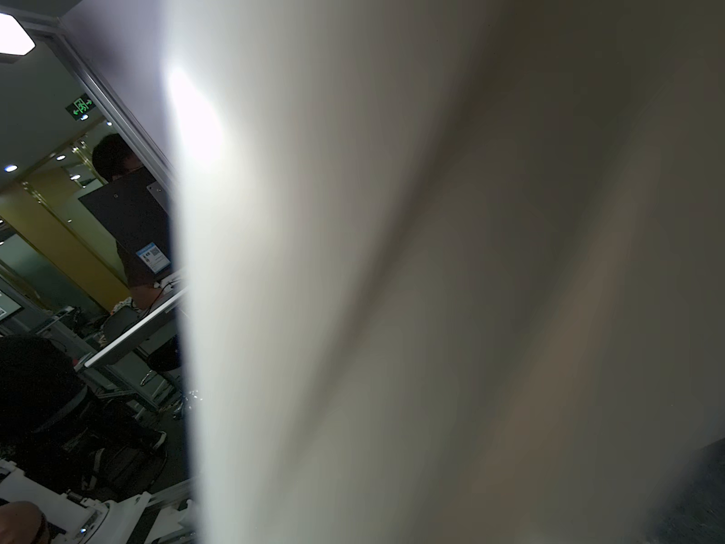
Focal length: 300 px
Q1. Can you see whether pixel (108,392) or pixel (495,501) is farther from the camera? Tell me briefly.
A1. Measured from the camera, the farther of pixel (108,392) and pixel (495,501) is pixel (108,392).

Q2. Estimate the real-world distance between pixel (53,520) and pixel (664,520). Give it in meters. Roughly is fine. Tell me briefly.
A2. The straight-line distance between pixel (53,520) and pixel (664,520) is 1.18 m.

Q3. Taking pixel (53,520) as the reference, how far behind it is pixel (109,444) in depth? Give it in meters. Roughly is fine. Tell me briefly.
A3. Along the optical axis, pixel (109,444) is offset behind pixel (53,520) by 1.76 m.

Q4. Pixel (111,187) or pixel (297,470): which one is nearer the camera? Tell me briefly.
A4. Looking at pixel (111,187) and pixel (297,470), the camera sits closer to pixel (297,470).

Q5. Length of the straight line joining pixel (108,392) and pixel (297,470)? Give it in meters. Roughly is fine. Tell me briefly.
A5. The Euclidean distance from pixel (108,392) to pixel (297,470) measures 3.78 m.

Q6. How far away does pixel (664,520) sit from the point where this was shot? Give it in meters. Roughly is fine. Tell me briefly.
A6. Looking through the camera, pixel (664,520) is about 0.36 m away.

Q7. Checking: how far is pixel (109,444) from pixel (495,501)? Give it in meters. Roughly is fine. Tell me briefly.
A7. Pixel (109,444) and pixel (495,501) sit about 3.36 m from each other.

